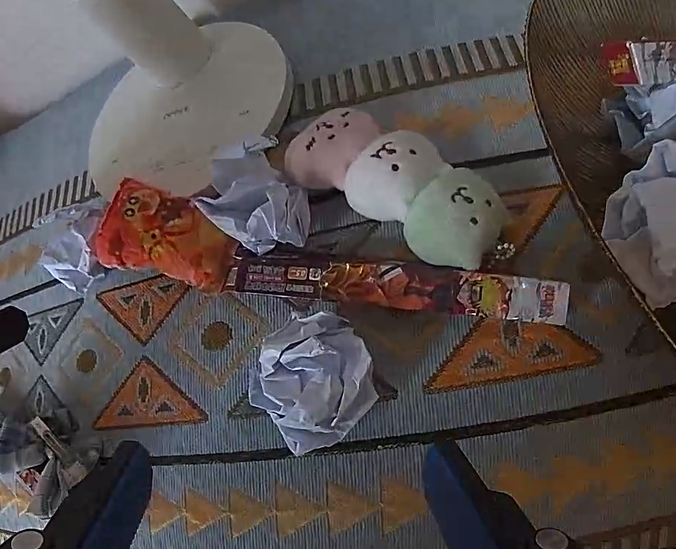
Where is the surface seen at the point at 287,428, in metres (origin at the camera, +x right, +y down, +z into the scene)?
(-0.021, 0.065, 0.186)

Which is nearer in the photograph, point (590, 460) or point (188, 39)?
point (590, 460)

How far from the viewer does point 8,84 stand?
317 mm

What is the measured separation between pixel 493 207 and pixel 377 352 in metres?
0.08

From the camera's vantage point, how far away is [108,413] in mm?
241

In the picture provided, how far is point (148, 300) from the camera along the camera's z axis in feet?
0.84

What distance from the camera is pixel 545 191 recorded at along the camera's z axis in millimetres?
211

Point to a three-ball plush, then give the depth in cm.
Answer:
[403, 184], 19.8 cm

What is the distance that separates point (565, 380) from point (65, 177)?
36.7 cm

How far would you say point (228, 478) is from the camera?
0.21 metres

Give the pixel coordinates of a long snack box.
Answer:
(399, 281)

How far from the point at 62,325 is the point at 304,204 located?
7.53 inches

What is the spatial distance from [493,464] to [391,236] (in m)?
0.12

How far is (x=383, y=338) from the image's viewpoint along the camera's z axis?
21.2 cm

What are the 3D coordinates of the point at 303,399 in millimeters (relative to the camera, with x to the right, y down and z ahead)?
(-13, 49, 173)

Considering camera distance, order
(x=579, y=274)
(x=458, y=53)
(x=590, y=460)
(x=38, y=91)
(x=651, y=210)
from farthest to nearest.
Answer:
(x=38, y=91) → (x=458, y=53) → (x=579, y=274) → (x=590, y=460) → (x=651, y=210)

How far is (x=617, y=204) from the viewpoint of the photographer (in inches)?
5.61

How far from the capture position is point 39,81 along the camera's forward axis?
0.33m

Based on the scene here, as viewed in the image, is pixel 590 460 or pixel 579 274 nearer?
pixel 590 460
